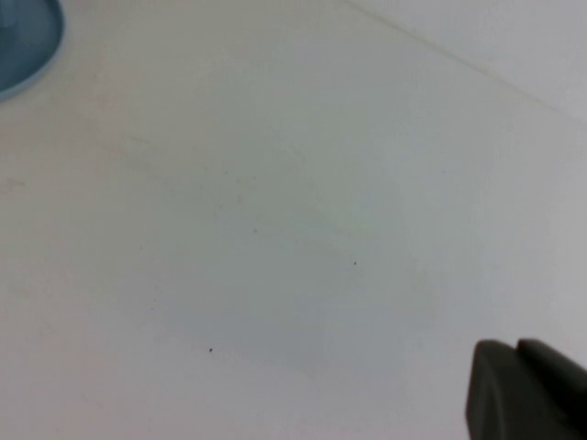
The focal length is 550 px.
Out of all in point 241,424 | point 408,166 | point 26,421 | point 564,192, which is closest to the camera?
point 26,421

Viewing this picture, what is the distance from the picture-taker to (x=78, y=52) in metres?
0.406

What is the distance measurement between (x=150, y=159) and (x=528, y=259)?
28.4 cm

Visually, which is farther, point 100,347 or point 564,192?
point 564,192

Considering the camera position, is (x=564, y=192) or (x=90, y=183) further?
(x=564, y=192)

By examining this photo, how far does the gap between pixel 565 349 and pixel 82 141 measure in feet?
1.150

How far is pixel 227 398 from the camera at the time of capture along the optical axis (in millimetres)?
296

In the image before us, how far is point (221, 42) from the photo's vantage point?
0.459 meters

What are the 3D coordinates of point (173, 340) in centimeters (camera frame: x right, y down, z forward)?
(-6.4, 5.9, 30.5)

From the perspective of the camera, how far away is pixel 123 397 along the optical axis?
0.922ft

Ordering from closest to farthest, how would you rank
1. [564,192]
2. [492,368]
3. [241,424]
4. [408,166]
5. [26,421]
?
[492,368] < [26,421] < [241,424] < [408,166] < [564,192]

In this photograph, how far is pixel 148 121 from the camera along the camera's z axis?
38.8 centimetres

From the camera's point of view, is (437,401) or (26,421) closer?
(26,421)

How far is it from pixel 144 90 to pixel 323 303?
203mm

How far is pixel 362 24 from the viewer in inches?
21.14

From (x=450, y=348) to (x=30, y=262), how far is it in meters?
0.255

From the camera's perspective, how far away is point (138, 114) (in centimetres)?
39.0

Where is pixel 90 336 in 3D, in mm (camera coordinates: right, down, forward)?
(-105, 55, 293)

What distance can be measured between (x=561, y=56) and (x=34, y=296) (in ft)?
1.596

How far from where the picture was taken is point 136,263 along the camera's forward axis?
32.4 cm

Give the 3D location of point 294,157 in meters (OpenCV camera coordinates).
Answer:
(0.002, -0.055, 0.410)

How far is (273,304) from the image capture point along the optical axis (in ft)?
1.100

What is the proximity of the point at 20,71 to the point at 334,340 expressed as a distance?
0.272 metres
